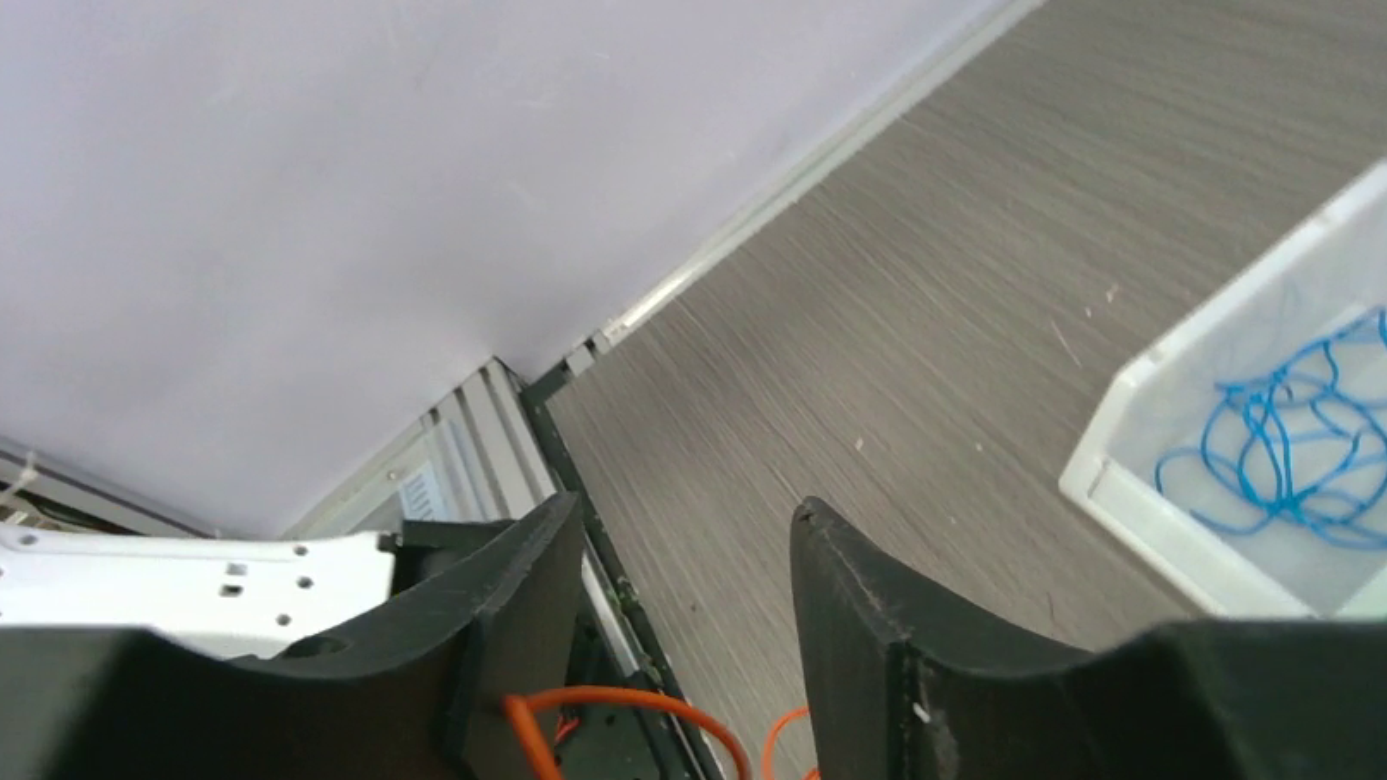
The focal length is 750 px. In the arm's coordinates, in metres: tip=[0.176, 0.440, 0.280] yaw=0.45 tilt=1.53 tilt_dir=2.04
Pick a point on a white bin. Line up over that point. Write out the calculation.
White bin: at (1351, 262)
Spot straight below the gripper: (956, 775)
Gap right in the image ≈ 0.223 m
Gap up in the image ≈ 0.176 m
Image right, in the arm's axes = (cos(yaw), sin(yaw)) = (cos(0.45), sin(0.45)) = (0.900, 0.435)
Image up, in the arm's axes = (-sin(yaw), cos(yaw)) = (-0.435, 0.900)
Move = gap right * image right + gap up * image up = 0.223 * (0.900, 0.435) + 0.176 * (-0.435, 0.900) = (0.124, 0.255) m
Goal = tip + move = (0.176, 0.440) + (0.124, 0.255) = (0.300, 0.695) m
Distance to move = sqrt(0.124^2 + 0.255^2) = 0.284 m
Lined up to begin with (within 0.02 m)? 0.284 >= 0.02, so no
